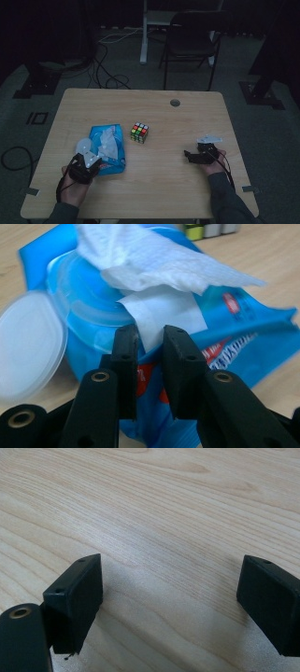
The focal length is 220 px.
Identify the one closer to the camera: the surface at (194, 400) or the surface at (252, 236). -> Pretty sure it's the surface at (194, 400).
How far does the camera sit from the blue wipes pack at (237, 331) in m? A rough figure will do. -> I'd say 0.12 meters.
Please estimate how far the surface at (252, 236) lies from the blue wipes pack at (237, 331). Give it in m. A rough figure will do. -> Approximately 0.17 meters.
Measure the surface at (194, 400) to the surface at (175, 381), straight line. Give it in m. A rough figure will do. -> Close to 0.01 meters.
